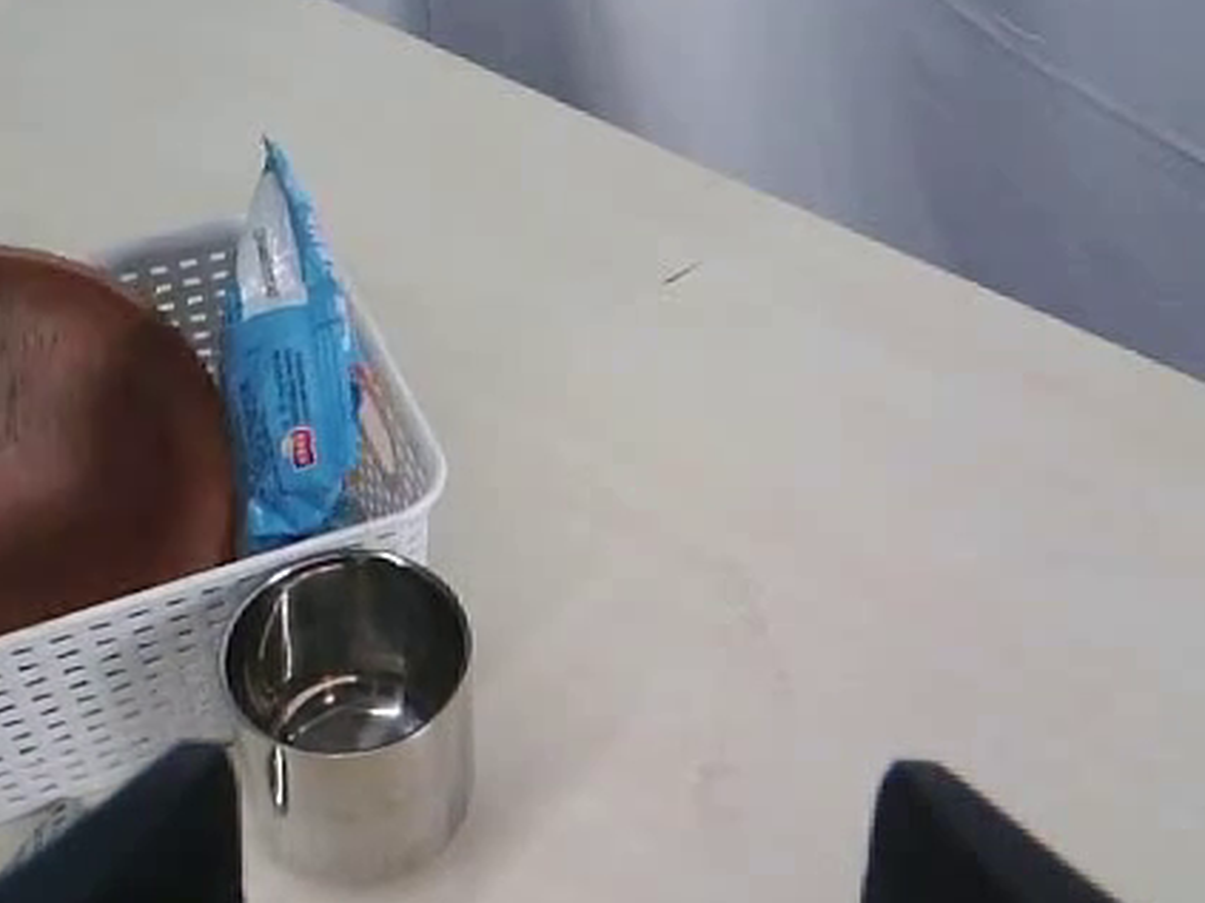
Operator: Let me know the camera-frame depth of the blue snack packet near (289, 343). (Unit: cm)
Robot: 42.4 centimeters
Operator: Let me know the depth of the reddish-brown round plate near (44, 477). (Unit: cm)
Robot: 45.4 centimeters
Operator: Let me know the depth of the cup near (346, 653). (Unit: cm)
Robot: 42.3 centimeters
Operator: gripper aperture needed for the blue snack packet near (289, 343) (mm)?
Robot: 44 millimeters
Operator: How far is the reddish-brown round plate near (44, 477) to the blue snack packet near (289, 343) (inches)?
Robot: 3.8 inches
